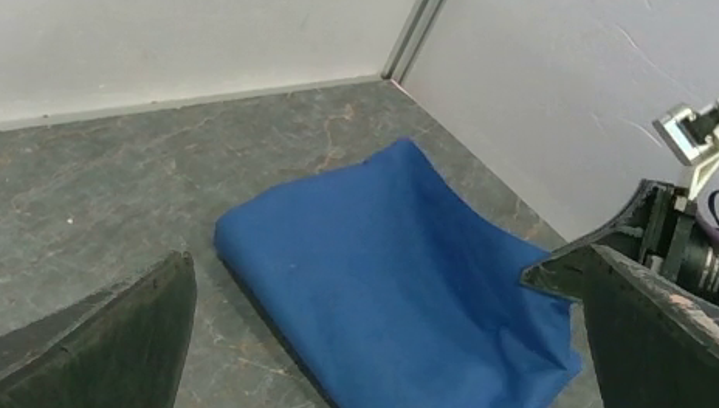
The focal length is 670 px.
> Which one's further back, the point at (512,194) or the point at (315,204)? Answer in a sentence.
The point at (512,194), it's more distant.
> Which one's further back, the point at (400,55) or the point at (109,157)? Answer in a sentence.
The point at (400,55), it's more distant.
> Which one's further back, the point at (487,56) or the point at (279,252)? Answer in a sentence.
The point at (487,56), it's more distant.
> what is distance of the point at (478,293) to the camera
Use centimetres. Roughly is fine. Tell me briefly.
62cm or so.
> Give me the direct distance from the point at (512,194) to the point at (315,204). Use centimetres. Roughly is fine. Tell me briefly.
Around 37cm, point to point.
